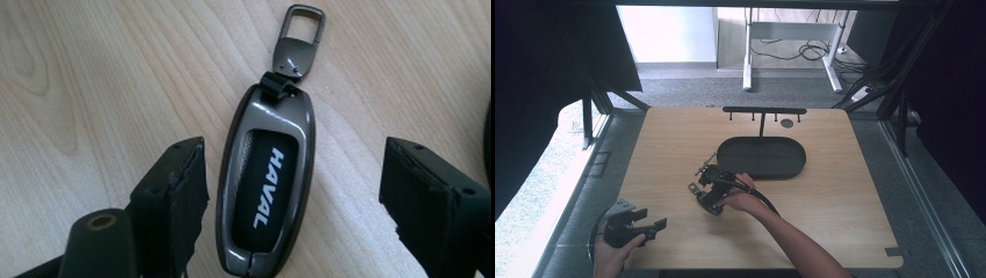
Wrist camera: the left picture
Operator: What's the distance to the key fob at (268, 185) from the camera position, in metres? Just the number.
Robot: 0.138
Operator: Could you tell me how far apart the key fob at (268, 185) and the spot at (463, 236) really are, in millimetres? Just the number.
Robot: 82
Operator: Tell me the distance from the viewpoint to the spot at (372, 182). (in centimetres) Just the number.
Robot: 15.1
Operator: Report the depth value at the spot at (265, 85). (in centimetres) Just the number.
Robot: 14.0
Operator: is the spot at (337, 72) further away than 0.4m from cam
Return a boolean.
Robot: false
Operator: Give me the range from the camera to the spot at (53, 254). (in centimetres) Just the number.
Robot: 15.7
